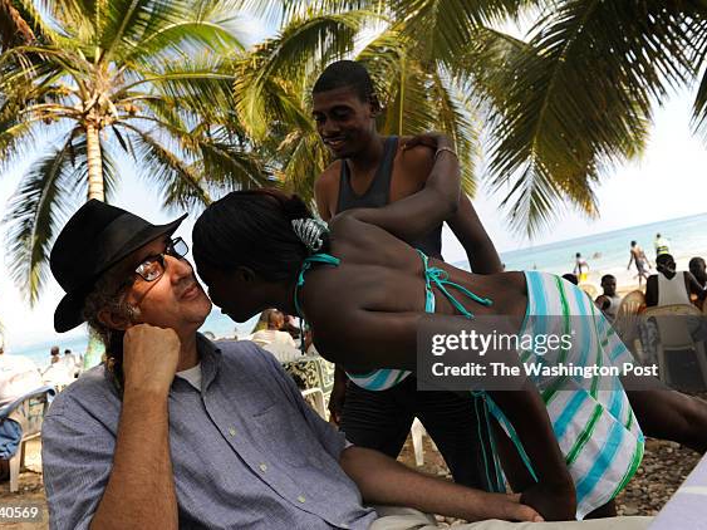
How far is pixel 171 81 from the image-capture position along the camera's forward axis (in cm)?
1223

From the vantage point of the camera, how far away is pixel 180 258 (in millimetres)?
1776

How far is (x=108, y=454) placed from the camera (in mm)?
1496

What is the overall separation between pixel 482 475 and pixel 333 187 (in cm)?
107

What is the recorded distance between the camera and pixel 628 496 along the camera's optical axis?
449 cm

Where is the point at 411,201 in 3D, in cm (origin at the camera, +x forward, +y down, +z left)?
(189, -18, -16)

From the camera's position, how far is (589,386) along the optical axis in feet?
5.71

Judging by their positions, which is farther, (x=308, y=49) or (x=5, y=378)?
(x=308, y=49)

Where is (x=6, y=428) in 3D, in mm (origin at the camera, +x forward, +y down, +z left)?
(6570, 1594, 3372)

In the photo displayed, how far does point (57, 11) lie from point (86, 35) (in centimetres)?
72

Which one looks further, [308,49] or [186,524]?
[308,49]

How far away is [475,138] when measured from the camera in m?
15.7

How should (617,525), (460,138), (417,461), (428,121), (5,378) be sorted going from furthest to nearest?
(460,138), (428,121), (5,378), (417,461), (617,525)

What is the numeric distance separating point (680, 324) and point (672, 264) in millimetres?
1160

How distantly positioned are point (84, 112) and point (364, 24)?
17.1ft

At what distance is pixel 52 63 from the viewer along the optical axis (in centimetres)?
1208

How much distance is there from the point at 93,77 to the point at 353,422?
37.5 feet

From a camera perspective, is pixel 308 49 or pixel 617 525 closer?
pixel 617 525

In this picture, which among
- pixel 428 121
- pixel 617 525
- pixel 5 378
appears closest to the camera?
pixel 617 525

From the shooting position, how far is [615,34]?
563cm

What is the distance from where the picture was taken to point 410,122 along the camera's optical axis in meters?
10.2

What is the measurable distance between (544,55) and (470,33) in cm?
69

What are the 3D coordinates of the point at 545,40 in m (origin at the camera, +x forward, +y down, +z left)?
(6.05, -1.99, -1.71)
